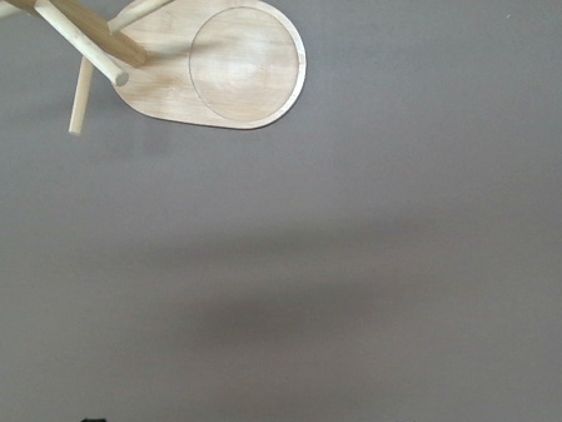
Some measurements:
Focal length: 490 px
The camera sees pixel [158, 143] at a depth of 55.9 centimeters.
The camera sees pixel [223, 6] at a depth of 53.6 centimeters.
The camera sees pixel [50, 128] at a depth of 55.6 centimeters.
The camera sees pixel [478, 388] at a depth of 60.6 centimeters.
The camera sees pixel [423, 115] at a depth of 55.7 centimeters.
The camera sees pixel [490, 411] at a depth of 61.1 centimeters.
